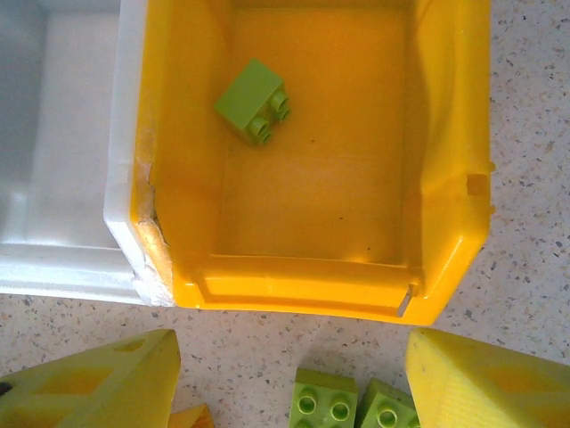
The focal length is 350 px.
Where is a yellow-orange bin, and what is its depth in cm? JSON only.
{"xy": [303, 290], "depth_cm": 15.3}
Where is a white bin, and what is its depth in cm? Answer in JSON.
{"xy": [63, 259], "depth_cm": 16.3}
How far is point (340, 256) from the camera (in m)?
0.188
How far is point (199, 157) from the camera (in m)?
0.159
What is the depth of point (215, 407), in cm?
19.3
